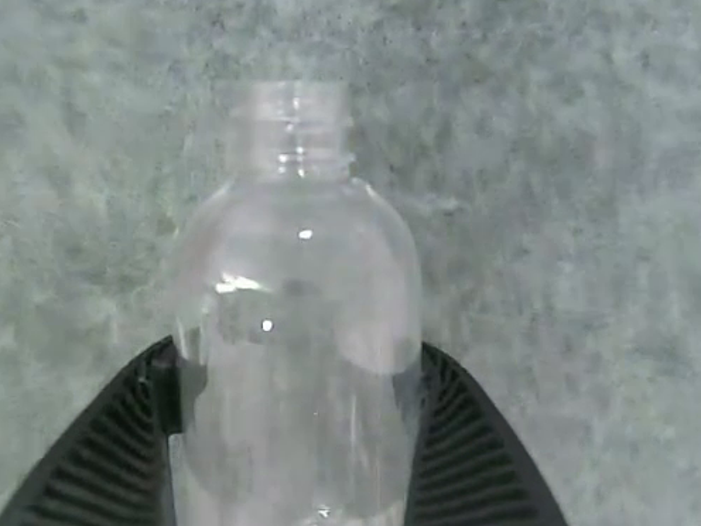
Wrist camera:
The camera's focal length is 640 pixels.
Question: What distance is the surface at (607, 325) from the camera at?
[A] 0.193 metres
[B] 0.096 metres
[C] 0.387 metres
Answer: [A]

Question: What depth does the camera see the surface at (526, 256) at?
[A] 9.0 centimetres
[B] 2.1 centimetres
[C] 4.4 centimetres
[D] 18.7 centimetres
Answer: [D]

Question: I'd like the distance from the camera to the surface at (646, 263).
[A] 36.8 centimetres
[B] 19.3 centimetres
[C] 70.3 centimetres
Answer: [B]

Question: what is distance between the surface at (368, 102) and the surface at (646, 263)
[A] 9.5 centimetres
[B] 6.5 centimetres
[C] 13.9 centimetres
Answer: [A]

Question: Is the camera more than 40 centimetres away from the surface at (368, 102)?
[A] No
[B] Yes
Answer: [A]

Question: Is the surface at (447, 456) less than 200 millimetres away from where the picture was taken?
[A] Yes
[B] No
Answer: [A]

